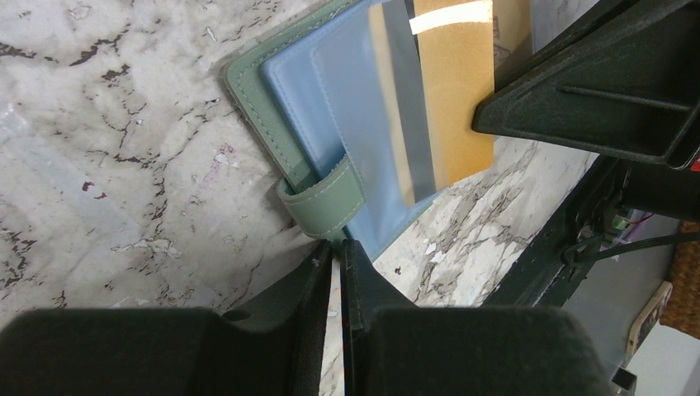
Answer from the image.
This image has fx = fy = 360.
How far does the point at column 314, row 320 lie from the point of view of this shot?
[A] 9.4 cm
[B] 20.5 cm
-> A
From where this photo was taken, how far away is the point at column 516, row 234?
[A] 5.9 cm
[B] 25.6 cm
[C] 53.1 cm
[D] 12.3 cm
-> B
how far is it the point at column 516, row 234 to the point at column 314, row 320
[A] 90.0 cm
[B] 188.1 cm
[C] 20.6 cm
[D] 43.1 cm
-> C
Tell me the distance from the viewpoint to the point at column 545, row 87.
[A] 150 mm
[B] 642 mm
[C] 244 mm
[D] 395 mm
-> A
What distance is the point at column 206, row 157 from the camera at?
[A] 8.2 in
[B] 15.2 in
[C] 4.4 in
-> C
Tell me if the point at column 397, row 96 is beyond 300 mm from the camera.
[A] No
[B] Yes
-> A
